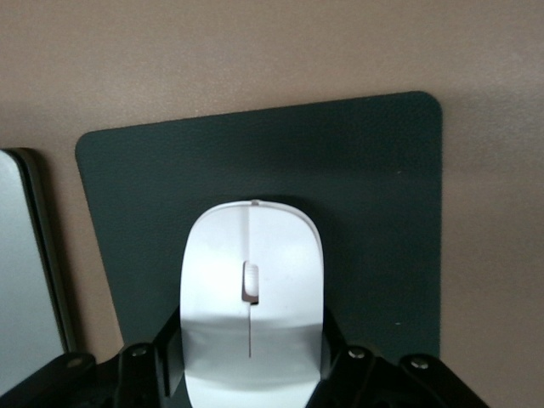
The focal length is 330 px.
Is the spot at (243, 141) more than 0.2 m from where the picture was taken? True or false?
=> False
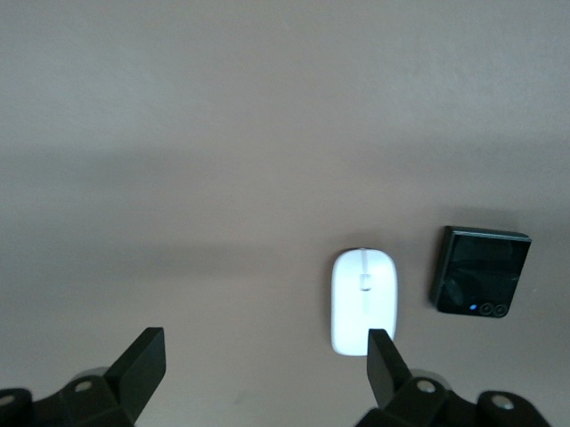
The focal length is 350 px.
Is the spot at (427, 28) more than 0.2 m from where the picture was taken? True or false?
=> True
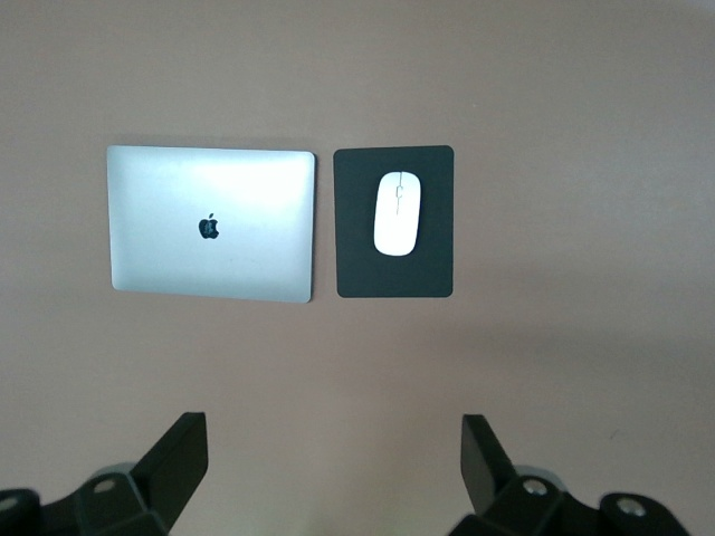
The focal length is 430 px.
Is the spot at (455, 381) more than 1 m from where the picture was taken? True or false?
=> False
